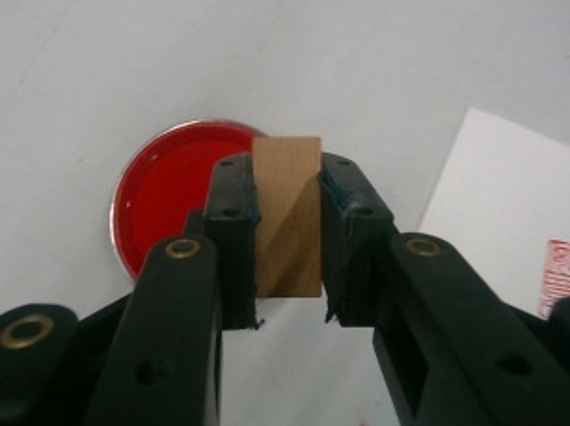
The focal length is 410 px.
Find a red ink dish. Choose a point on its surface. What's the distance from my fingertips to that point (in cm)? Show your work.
Where the fingertips would meet: pixel (278, 196), depth ≈ 10.8 cm
Red ink dish: pixel (162, 183), depth ≈ 16.6 cm
Ahead = object depth − fingertip depth = 16.6 − 10.8 = 5.8 cm
Right of the fingertips ≈ -4.5 cm
Down from the fingertips ≈ -0.8 cm
Straight-line distance = √(ahead² + right² + down²) = √(5.8² + (-4.5)² + (-0.8)²) = 7.4 cm
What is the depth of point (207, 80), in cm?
18.4
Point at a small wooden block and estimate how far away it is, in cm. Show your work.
Pixel: (285, 157)
Opposite edges: (286, 138), (286, 296)
Size in the image = 296 − 138 = 158 px
True size ≈ 4.1 cm
Depth = focal length × true size / size in the image = 410 × 4.1 / 158 = 10.6 cm
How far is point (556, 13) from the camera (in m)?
0.179
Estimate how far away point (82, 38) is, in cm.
18.9
